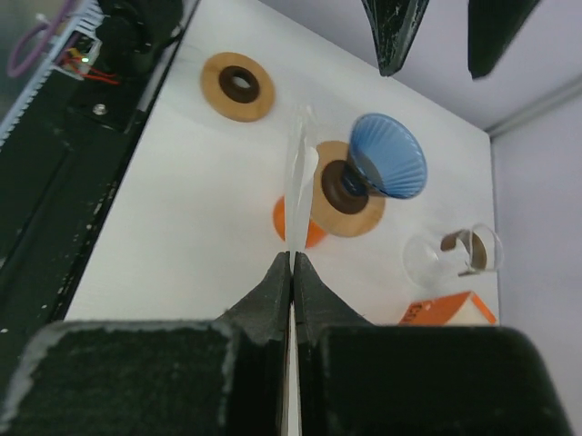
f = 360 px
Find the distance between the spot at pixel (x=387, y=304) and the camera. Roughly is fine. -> 57 cm.
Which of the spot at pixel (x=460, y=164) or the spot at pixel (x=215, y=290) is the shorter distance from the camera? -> The spot at pixel (x=215, y=290).
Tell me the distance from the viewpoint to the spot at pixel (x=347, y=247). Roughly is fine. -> 57 cm.
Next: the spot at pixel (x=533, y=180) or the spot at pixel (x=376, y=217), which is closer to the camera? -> The spot at pixel (x=376, y=217).
